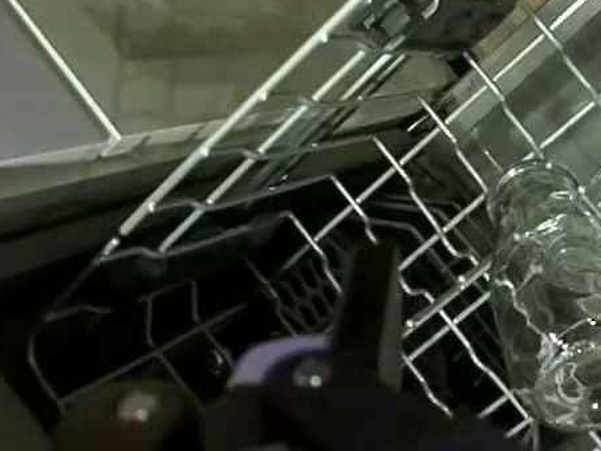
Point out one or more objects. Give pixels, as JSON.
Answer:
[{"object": "clear glass jar", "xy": [576, 307]}]

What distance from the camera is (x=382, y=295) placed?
137 millimetres

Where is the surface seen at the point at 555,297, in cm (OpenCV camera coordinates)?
(15.8, 4.6, 59.0)

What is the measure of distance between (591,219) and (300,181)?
184mm

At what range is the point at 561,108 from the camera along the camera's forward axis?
56.8 cm

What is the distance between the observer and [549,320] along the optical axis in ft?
1.932

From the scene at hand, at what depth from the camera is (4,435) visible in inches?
15.50

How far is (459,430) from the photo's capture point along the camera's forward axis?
97 mm

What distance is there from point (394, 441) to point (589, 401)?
0.518 meters

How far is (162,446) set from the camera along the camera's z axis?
10.6 centimetres

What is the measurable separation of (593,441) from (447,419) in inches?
20.16

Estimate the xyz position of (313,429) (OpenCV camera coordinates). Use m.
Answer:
(0.002, 0.022, 0.108)

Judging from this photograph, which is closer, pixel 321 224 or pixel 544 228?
pixel 544 228

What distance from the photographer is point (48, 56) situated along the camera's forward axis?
59.0 cm

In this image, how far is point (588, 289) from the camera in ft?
1.909

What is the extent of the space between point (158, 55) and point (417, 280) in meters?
0.227

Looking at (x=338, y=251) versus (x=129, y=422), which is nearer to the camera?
(x=129, y=422)

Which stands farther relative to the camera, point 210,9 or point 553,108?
point 210,9
